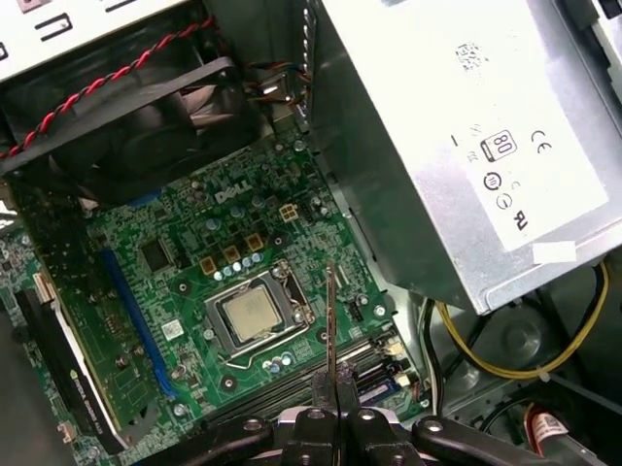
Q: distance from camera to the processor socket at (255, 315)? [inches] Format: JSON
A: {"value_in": 10.6}
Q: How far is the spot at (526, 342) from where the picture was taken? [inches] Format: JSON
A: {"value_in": 11.4}
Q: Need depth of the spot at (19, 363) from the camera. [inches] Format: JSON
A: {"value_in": 10.4}
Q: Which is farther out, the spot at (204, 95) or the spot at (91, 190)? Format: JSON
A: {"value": "spot at (91, 190)"}
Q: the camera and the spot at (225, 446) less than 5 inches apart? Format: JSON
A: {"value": true}
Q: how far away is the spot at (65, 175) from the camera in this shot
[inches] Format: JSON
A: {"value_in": 6.8}
